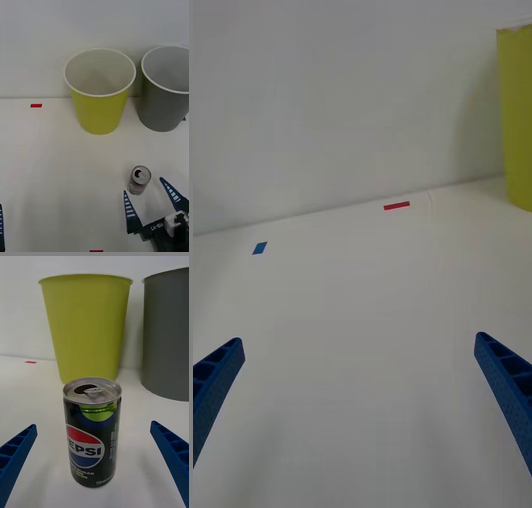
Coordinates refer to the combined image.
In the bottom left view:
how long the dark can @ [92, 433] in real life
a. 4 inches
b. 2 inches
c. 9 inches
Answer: a.
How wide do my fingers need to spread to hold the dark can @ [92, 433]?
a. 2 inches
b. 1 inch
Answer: a.
